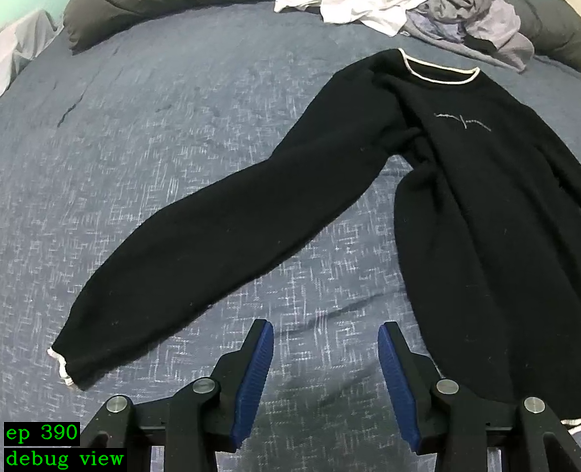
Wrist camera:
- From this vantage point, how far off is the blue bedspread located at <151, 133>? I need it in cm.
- 34.9cm
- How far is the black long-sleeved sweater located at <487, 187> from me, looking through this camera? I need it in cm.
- 27.7cm
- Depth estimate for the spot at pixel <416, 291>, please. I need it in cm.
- 24.8cm
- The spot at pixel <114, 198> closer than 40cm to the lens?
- yes
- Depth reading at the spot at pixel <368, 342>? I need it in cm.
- 22.9cm
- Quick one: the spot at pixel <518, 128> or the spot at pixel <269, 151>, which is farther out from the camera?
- the spot at pixel <518, 128>
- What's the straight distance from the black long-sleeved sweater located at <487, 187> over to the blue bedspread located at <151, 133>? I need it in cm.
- 40.7cm
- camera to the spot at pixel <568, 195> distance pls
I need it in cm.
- 31.4cm
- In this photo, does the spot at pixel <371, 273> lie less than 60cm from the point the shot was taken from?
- yes
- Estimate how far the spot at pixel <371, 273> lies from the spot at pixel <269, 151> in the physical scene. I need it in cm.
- 17.3cm
